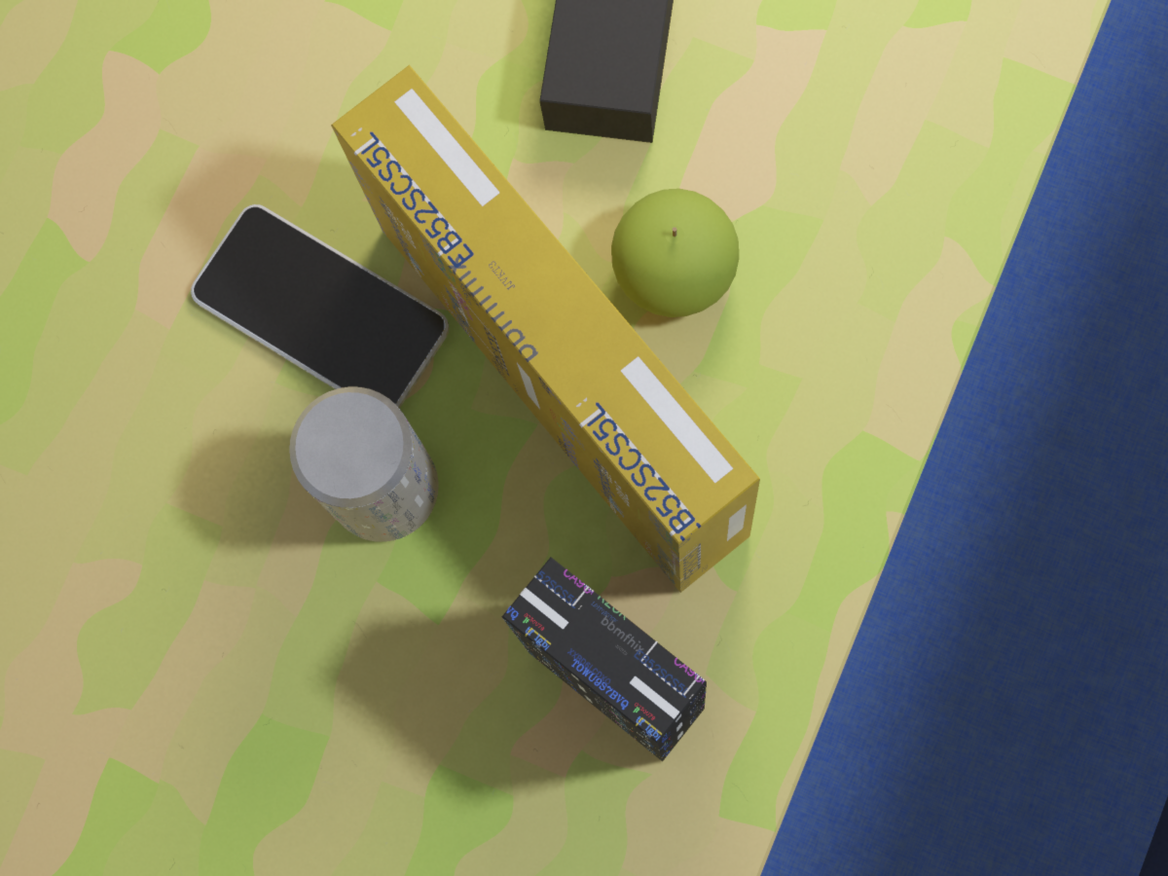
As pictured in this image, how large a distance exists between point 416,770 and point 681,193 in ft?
1.201

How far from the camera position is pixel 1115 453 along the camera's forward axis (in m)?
1.967

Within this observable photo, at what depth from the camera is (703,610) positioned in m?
1.146

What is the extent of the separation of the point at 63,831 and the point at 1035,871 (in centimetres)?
106.2

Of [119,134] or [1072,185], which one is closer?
[119,134]

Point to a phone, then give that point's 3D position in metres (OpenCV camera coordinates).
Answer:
(318,307), at (-0.160, -0.079, 1.189)

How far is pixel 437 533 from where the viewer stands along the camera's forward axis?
3.818ft

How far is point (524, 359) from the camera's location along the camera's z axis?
3.298 ft

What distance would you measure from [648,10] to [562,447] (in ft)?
0.870

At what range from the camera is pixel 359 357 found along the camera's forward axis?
118.1 centimetres

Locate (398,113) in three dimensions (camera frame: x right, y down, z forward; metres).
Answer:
(-0.097, -0.169, 1.031)

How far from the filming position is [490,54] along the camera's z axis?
1.226 metres

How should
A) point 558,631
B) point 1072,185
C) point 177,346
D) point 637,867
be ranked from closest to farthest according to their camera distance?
point 558,631
point 637,867
point 177,346
point 1072,185

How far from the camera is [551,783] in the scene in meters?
1.130

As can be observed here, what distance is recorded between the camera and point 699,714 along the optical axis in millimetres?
1127

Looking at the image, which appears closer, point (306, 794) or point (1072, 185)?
point (306, 794)

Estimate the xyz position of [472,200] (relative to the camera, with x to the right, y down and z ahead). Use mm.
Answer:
(-58, -123, 1019)

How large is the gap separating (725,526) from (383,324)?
26.9 centimetres
